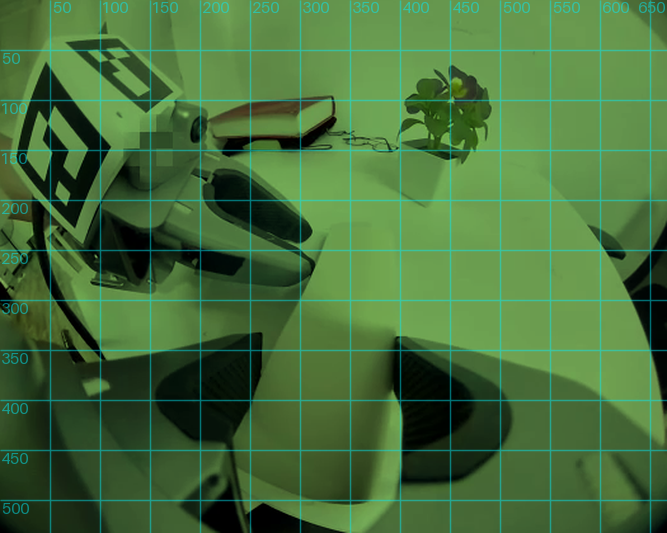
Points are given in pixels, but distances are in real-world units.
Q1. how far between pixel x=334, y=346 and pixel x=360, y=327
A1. Around 0.6 inches.

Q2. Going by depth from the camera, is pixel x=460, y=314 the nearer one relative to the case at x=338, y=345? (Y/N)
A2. N.

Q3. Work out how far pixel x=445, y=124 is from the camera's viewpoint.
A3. Around 5.4 inches.

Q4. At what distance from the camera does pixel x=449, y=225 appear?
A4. Around 7.6 inches.

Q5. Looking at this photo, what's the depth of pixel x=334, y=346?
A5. Around 3.4 inches.

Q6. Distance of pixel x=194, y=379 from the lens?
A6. Around 1.8 inches.

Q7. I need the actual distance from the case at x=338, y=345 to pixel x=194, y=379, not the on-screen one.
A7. Around 2.4 inches.

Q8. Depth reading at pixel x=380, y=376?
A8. Around 3.2 inches.

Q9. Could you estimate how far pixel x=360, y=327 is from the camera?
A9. Around 3.6 inches.

